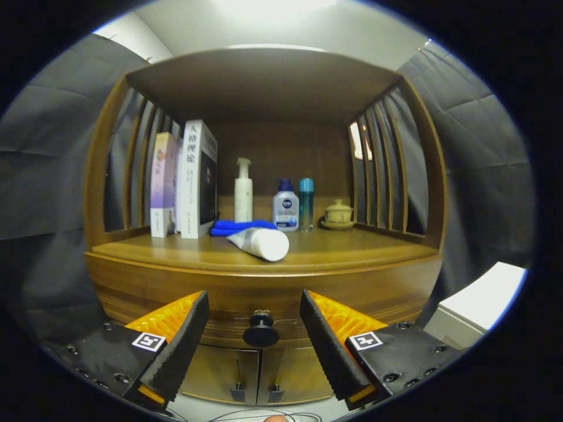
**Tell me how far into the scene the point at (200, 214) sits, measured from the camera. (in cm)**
35.1 cm

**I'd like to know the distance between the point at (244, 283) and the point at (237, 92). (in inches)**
17.7 in

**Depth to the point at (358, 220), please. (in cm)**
54.1 cm

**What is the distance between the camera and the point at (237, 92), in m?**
0.360 m

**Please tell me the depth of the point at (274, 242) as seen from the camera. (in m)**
0.215 m

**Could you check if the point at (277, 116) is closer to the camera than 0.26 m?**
no

